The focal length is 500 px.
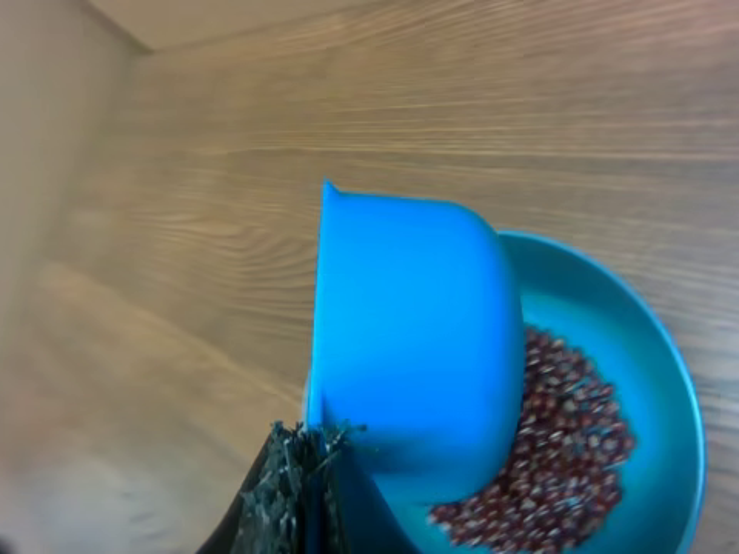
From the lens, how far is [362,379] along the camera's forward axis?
10.3 centimetres

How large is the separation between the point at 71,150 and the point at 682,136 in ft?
2.768

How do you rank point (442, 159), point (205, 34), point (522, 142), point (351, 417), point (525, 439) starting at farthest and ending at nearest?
point (205, 34) > point (442, 159) > point (522, 142) > point (525, 439) > point (351, 417)

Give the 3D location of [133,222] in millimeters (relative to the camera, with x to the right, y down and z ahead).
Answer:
(-317, -73, 640)

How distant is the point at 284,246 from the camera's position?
45.7cm

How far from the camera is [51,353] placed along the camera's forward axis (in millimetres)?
658

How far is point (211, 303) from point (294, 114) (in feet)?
0.701

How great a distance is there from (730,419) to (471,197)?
19.3 centimetres

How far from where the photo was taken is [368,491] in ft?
0.226

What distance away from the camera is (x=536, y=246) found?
0.219m

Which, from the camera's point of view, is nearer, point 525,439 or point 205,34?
point 525,439

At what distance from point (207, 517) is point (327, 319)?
37.6 cm

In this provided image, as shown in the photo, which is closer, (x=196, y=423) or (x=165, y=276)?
(x=196, y=423)

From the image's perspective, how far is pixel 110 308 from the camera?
1.973 ft

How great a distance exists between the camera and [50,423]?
0.598m

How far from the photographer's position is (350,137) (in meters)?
0.455

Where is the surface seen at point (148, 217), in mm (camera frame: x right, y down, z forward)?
(-286, -77, 621)

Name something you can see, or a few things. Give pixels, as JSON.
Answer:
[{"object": "bowl", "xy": [656, 370]}]
